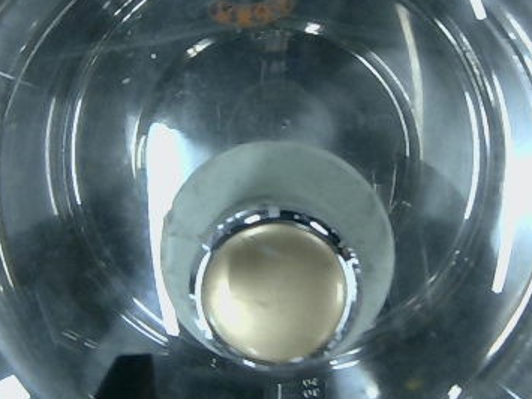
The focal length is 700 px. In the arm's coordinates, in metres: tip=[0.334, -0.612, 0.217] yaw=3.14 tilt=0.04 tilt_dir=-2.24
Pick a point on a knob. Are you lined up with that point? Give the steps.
Knob: pixel (276, 291)
Where the gripper would land: (350, 327)
Gap right in the image ≈ -0.019 m
Gap up in the image ≈ 0.011 m
Image right, in the arm's axes = (cos(yaw), sin(yaw)) = (cos(3.14), sin(3.14)) = (-1.000, 0.002)
Image up, in the arm's axes = (-sin(yaw), cos(yaw)) = (-0.002, -1.000)
Move = gap right × image right + gap up × image up = -0.019 × (-1.000, 0.002) + 0.011 × (-0.002, -1.000) = (0.019, -0.011) m
Goal = tip + move = (0.334, -0.612) + (0.019, -0.011) = (0.353, -0.623) m
Length of the move = √(0.019² + (-0.011)²) = 0.022 m
Lined up (within 0.02 m)? 0.022 ≥ 0.02, so no
